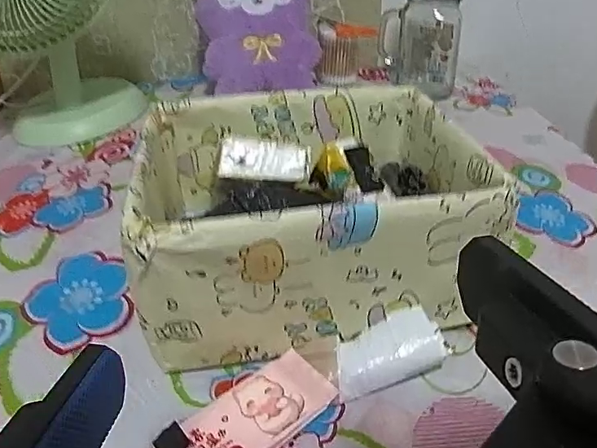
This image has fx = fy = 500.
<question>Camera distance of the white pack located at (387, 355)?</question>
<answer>Approx. 24.5cm</answer>
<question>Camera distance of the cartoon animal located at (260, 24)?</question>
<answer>Approx. 54.1cm</answer>
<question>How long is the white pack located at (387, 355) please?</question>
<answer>Approx. 5.7cm</answer>
